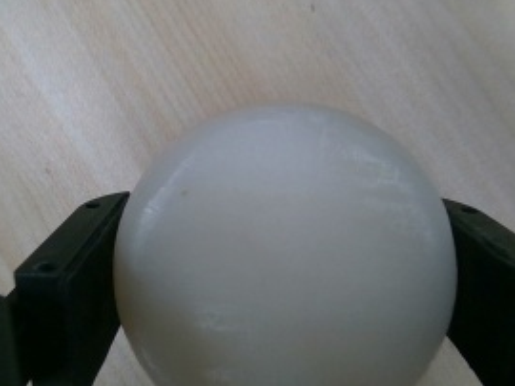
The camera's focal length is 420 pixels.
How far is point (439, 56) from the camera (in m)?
0.120
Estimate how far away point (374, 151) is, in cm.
7.2
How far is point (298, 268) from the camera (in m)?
0.071
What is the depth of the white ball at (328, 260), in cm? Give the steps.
Physical span ~ 6.3 cm
Edge pixels: (115, 260), (454, 260)
Apparent span = 454 - 115 = 339 px
Depth = focal length * physical span / apparent span = 420 * 6.3 / 339 = 7.8 cm
